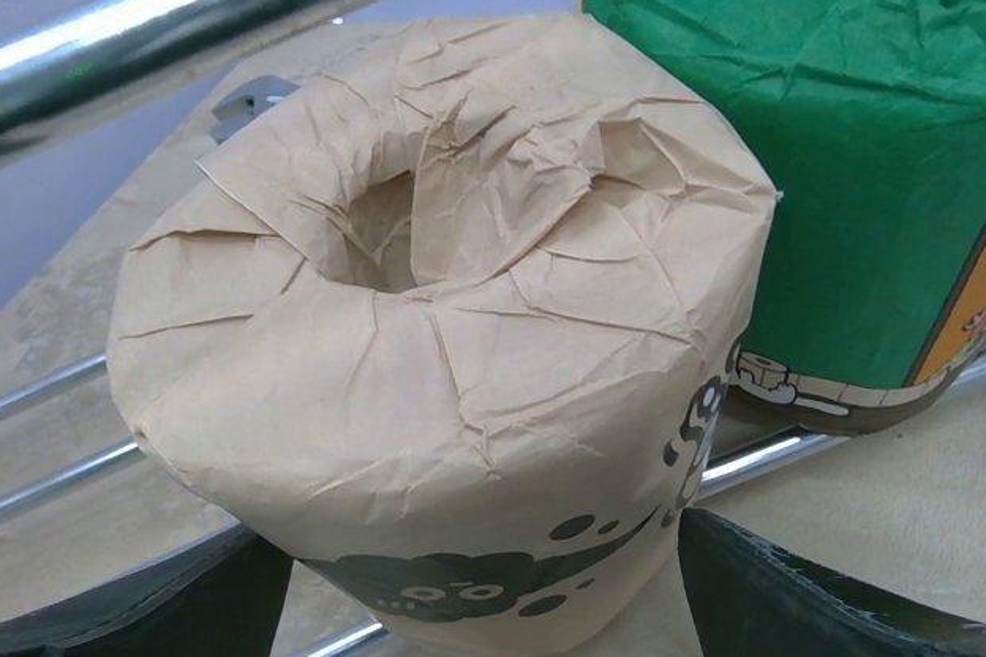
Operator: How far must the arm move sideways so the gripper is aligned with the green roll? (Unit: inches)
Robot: right by 3in
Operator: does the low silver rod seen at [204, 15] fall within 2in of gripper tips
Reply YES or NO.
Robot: NO
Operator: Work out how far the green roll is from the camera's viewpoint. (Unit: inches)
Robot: around 4in
